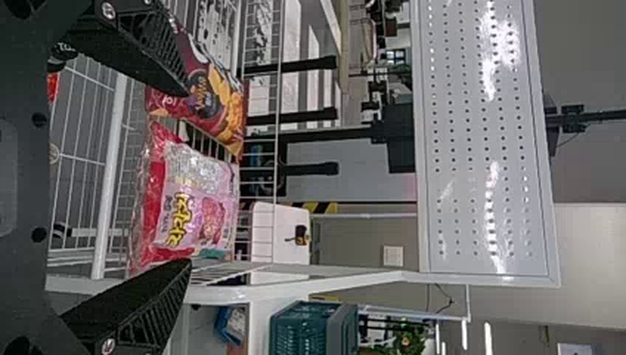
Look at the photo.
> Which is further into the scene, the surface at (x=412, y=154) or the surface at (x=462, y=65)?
The surface at (x=412, y=154).
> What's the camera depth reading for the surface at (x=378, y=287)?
2.02m.
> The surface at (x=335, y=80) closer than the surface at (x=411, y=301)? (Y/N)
N.
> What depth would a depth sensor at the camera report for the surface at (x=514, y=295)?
1.82m.
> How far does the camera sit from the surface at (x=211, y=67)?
0.46m.
